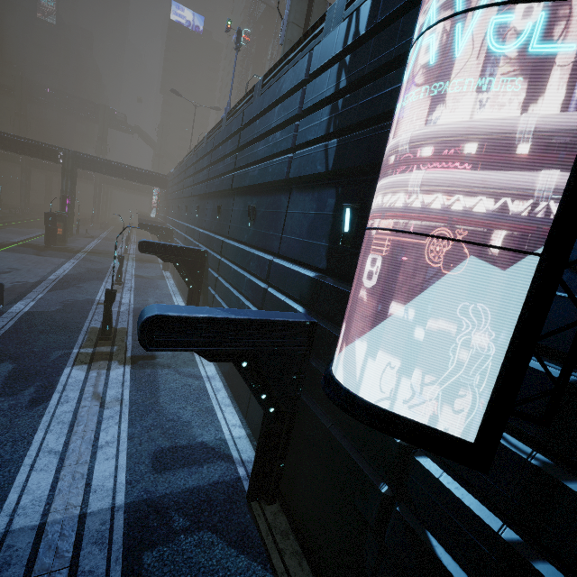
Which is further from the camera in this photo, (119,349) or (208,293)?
(208,293)

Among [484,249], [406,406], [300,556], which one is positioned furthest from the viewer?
[300,556]

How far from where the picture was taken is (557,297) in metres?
3.13

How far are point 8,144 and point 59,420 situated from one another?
4629 cm

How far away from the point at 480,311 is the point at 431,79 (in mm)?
3684

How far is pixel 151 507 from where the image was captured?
668 cm

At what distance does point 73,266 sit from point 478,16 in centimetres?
3210

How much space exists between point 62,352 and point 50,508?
779 centimetres

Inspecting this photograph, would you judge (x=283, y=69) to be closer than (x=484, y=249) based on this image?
No

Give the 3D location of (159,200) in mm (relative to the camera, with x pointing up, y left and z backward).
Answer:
(17967, 26444, -58969)

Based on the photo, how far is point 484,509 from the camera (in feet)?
11.2

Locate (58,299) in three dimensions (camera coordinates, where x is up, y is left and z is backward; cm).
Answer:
(-70, 1433, -1795)

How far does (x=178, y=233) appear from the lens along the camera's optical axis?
28.7 m

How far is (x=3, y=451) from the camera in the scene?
729cm

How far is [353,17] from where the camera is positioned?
6.51 m

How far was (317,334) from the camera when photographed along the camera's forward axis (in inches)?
258

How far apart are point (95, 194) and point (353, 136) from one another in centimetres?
8333

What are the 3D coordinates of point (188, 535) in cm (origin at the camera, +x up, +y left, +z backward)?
(-535, 215, -623)

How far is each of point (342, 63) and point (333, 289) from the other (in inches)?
209

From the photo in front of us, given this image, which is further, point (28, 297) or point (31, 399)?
point (28, 297)

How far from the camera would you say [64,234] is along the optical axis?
37.3m

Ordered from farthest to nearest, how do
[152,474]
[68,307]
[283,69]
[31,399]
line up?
[68,307] > [283,69] > [31,399] > [152,474]

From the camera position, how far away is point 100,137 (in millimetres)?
76375
